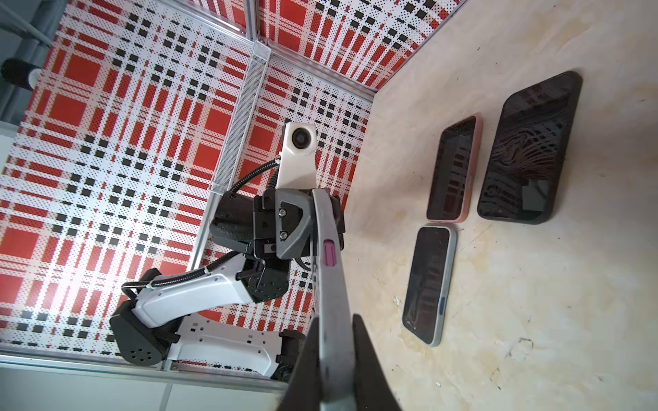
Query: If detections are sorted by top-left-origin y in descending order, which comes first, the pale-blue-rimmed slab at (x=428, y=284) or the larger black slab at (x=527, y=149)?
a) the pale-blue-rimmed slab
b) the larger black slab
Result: a
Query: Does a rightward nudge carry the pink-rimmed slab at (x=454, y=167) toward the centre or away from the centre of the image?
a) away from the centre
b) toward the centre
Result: a
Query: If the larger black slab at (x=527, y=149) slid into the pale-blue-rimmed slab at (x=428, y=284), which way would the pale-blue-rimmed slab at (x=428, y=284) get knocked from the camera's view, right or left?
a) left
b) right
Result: a
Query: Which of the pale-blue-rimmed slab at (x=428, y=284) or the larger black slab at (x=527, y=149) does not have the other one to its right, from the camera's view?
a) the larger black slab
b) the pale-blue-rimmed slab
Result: a
